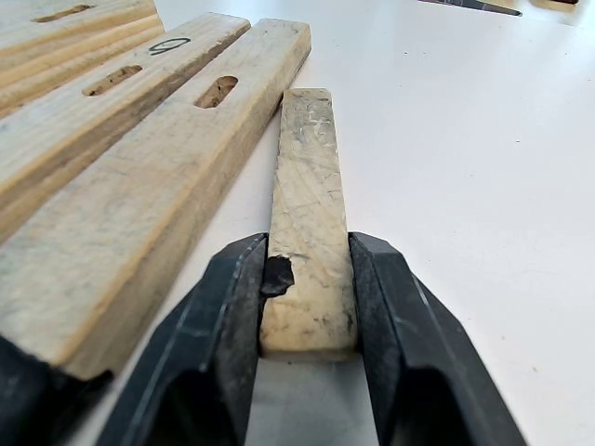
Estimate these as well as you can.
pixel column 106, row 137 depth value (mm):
109
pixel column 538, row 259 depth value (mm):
102
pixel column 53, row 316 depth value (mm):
62
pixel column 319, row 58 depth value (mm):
202
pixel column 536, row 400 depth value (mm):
73
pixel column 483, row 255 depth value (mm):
101
